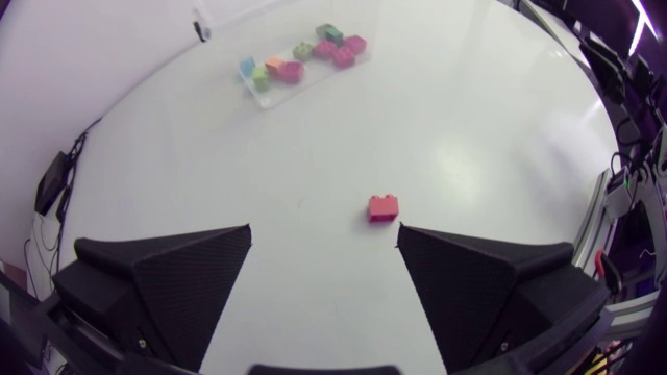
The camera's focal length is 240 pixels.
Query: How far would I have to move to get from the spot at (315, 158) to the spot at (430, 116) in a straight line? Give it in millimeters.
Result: 187 millimeters
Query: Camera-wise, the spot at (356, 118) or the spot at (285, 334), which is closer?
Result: the spot at (285, 334)
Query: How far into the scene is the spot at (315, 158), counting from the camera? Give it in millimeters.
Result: 316 millimeters
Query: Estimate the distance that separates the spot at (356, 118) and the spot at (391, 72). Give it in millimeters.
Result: 124 millimeters
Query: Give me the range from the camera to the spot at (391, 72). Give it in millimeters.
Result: 378 millimeters
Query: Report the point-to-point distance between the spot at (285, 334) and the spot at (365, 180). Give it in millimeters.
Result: 213 millimeters
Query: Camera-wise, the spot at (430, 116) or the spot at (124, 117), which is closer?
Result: the spot at (430, 116)
